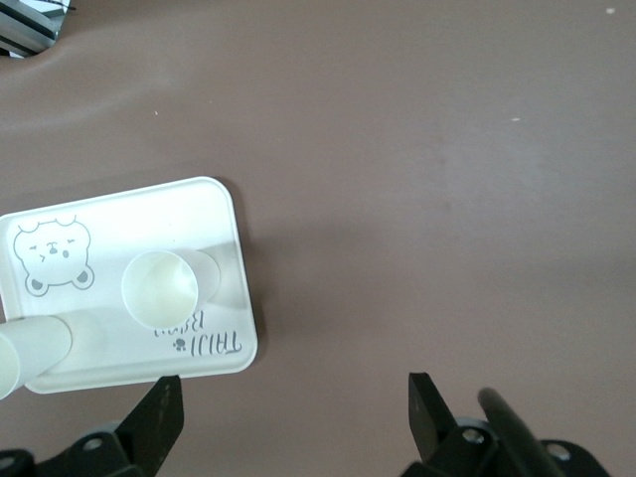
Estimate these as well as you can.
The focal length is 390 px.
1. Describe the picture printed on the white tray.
It is a simple line drawing of a bear's face, shown upside down.
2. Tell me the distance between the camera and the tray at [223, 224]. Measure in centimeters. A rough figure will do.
43
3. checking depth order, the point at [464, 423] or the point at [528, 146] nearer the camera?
point at [464, 423]
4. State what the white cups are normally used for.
They are normally used for holding drinks.
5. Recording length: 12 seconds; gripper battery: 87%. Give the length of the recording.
The recording is 12 seconds long.
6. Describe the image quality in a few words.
Slightly soft, with muted colours.
